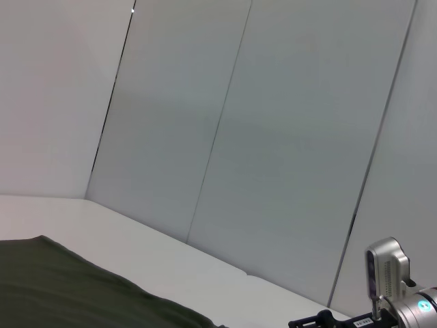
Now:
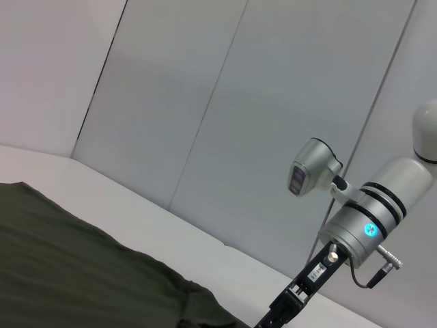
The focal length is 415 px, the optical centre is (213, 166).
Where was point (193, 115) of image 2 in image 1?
[202, 145]
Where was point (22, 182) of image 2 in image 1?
[42, 236]
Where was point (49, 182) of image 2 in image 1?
[67, 229]
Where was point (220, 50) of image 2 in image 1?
[222, 79]
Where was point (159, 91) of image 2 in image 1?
[166, 125]
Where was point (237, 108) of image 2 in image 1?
[245, 135]
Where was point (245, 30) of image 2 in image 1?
[245, 57]
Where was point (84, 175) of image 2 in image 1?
[100, 216]
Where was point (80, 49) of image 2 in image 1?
[85, 92]
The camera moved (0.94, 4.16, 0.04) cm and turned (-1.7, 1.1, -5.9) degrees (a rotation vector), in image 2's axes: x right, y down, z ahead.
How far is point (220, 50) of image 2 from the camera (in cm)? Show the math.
Match in image 1: (222, 79)
Lens distortion: small
Corrected for the turn = (222, 79) rotated by (1.7, -1.1, 5.9) degrees = (224, 67)
Parallax in y = 67 - 50 = 17 px
Pixels from centre = 67 - 166 = -99 px
Depth = (focal length · move down - pixels from centre · move ahead) / parallax = (415 · 4.16 - (-99) · 0.04) / 17 = (1726.4 - (-3.96)) / 17 = 1730.36 / 17 = 101.8 cm
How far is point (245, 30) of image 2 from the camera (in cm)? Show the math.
Match in image 1: (245, 57)
Lens distortion: small
Corrected for the turn = (245, 57) rotated by (1.7, -1.1, 5.9) degrees = (249, 47)
Parallax in y = 47 - 30 = 17 px
Pixels from centre = 47 - 166 = -119 px
Depth = (focal length · move down - pixels from centre · move ahead) / parallax = (415 · 4.16 - (-119) · 0.04) / 17 = (1726.4 - (-4.76)) / 17 = 1731.16 / 17 = 101.8 cm
